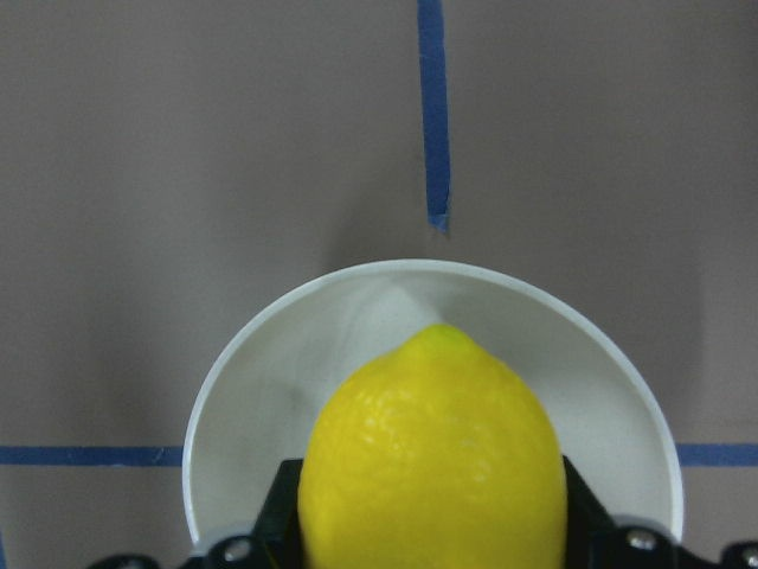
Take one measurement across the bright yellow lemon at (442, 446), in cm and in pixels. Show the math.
Real span ≈ 6.2 cm
Edge pixels: (308, 446), (558, 446)
Span in pixels = 558 - 308 = 250 px
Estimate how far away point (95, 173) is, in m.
0.246
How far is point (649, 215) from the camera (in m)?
0.211
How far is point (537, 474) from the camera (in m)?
0.126
